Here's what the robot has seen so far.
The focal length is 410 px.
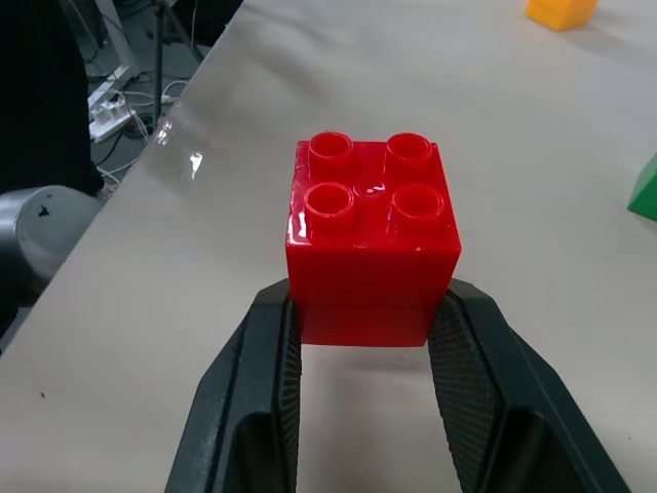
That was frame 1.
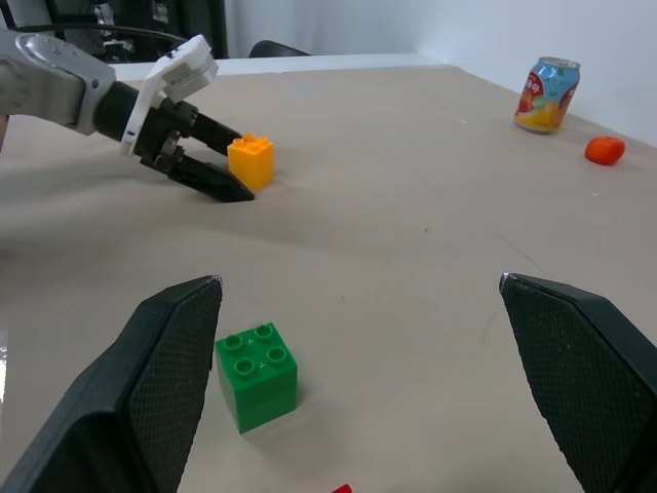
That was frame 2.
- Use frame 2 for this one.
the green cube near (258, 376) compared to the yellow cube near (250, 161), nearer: the green cube
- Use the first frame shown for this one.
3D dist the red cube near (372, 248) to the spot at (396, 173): 20 mm
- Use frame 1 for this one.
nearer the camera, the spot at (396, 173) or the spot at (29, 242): the spot at (396, 173)
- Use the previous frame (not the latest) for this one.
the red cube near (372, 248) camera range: 72 mm
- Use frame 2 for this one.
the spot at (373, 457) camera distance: 186 mm
